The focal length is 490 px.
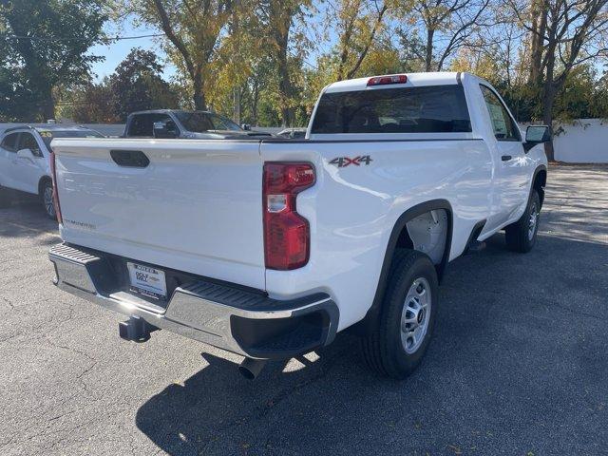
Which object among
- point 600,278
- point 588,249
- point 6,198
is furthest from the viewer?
point 6,198

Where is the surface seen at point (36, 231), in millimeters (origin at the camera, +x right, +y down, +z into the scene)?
(-4473, 56, 8156)

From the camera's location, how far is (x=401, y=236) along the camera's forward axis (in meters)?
3.52

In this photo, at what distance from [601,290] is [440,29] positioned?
1690 cm

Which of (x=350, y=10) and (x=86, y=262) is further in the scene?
(x=350, y=10)

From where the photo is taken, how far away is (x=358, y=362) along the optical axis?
139 inches

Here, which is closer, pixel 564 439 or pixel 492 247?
pixel 564 439

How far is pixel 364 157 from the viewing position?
2.60 metres

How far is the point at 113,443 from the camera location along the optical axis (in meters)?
2.71

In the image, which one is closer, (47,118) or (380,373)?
(380,373)

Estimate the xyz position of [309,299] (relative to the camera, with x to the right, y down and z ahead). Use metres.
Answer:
(0.03, 0.35, 2.38)

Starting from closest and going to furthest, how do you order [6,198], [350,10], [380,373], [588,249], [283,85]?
[380,373] < [588,249] < [6,198] < [350,10] < [283,85]

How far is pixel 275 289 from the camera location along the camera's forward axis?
7.70 feet

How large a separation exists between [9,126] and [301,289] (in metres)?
11.8

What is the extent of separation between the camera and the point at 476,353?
364 cm

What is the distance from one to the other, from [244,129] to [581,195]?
9213mm

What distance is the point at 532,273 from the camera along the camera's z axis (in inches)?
219

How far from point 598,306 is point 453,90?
7.89 ft

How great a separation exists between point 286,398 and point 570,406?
1740 millimetres

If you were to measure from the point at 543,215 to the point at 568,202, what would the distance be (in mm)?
1868

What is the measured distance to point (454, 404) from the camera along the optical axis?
9.90ft

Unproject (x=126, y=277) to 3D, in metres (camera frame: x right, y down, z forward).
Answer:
(-1.14, 0.32, 3.14)

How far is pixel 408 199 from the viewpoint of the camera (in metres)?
3.02
